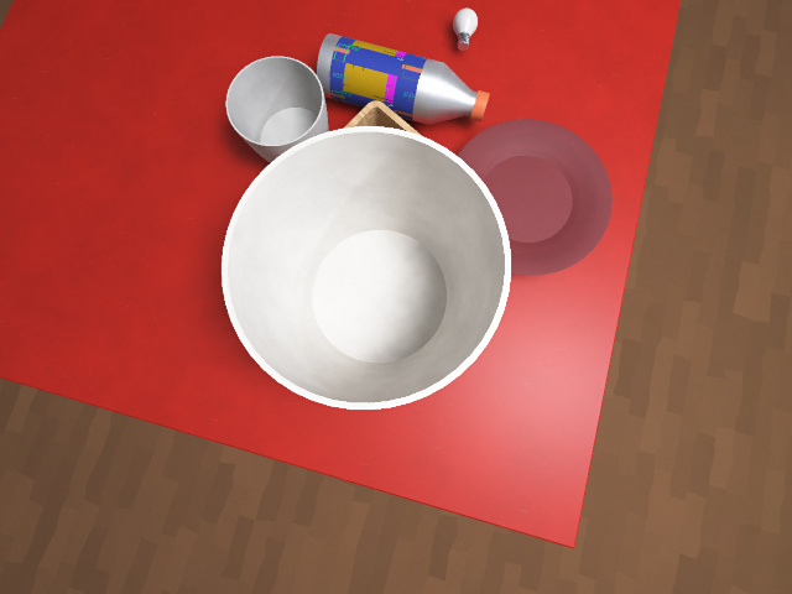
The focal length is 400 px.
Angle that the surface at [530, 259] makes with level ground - 10°
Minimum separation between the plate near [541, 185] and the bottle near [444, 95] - 0.4 inches
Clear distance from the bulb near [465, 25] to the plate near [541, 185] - 4.1 inches
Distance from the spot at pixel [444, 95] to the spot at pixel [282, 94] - 7.4 inches
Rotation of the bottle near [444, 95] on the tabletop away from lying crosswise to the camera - 17°
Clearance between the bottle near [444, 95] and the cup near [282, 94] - 0.3 inches
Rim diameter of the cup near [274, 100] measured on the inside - 3.8 inches
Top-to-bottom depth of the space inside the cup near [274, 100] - 2.8 inches
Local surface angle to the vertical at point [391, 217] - 13°
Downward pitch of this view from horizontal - 81°
